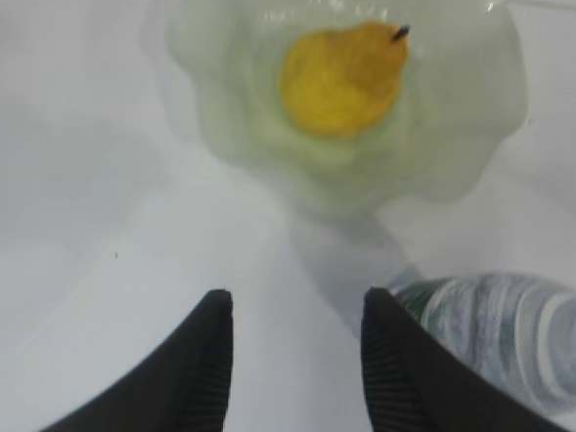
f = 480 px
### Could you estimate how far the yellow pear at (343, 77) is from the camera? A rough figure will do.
around 11 in

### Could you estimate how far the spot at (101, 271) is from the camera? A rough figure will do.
around 11 in

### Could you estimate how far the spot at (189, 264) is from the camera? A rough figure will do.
around 12 in

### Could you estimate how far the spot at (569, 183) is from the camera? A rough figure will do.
around 14 in

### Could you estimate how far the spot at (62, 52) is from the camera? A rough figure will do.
around 13 in

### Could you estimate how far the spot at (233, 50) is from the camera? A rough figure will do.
around 13 in

